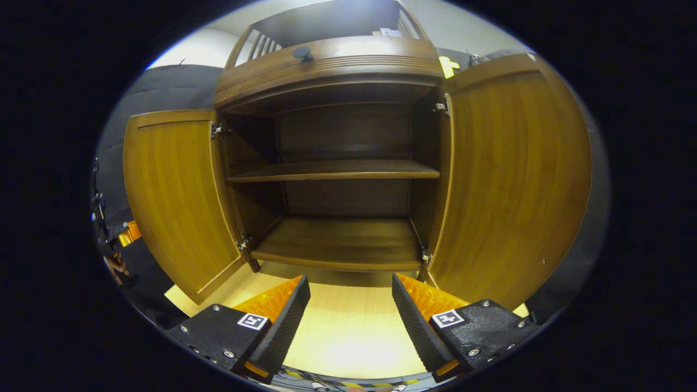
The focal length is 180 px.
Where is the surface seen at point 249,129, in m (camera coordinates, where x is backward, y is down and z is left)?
(-0.431, -0.246, 0.309)

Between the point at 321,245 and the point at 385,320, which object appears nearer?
the point at 385,320

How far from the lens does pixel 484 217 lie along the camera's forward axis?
0.20 metres

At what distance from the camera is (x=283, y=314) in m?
0.08

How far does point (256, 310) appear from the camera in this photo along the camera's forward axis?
7.6 cm

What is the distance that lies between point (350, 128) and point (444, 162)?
0.39 metres

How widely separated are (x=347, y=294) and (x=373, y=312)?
0.10 m

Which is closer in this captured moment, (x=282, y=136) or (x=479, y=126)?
(x=479, y=126)

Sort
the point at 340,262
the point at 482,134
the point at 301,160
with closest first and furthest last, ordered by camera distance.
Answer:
1. the point at 482,134
2. the point at 340,262
3. the point at 301,160

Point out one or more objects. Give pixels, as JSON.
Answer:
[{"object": "cabinet", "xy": [337, 179]}]

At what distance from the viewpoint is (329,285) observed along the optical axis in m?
0.47

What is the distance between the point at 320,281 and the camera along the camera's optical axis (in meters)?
0.49

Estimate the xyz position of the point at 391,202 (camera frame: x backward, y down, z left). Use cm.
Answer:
(-69.3, 0.9, -16.8)

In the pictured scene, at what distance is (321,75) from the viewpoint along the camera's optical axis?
0.26 meters

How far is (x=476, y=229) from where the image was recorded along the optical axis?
0.22 meters

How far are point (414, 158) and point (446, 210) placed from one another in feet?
0.96

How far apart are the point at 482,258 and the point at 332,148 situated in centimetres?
58.5

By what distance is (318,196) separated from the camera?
27.86 inches
